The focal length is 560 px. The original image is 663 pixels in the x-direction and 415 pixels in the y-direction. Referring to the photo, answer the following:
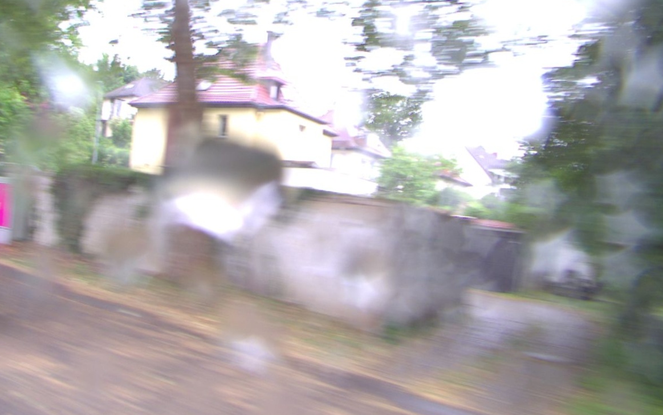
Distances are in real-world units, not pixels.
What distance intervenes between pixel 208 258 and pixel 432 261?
4721 mm

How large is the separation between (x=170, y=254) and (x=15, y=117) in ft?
70.7

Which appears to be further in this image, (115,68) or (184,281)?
(115,68)

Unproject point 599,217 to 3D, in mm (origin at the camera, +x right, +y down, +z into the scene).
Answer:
(3169, 122, 6863)

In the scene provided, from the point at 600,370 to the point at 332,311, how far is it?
442 cm

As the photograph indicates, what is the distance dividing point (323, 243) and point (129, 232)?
4.93 metres

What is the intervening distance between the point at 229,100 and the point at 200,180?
27779 millimetres

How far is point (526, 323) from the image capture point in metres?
14.5

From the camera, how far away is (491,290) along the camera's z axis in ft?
70.2

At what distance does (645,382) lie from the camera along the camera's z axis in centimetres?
795

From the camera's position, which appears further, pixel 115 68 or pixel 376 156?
pixel 376 156

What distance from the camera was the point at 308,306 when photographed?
394 inches

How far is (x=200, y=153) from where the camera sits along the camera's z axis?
9542 millimetres

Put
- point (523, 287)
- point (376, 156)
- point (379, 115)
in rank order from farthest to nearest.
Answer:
point (376, 156), point (523, 287), point (379, 115)

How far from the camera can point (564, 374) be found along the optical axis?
9.41 m

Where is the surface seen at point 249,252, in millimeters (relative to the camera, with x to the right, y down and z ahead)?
(-1588, 832, 10738)

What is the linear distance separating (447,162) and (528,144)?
41311mm

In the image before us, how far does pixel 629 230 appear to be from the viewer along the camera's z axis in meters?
6.58

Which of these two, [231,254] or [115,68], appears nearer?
[231,254]

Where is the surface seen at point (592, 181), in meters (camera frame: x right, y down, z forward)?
(3.59, -0.34, 7.99)

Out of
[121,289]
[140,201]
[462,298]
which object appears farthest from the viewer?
[462,298]

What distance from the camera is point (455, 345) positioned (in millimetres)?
10204

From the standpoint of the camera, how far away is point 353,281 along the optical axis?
9.65 meters
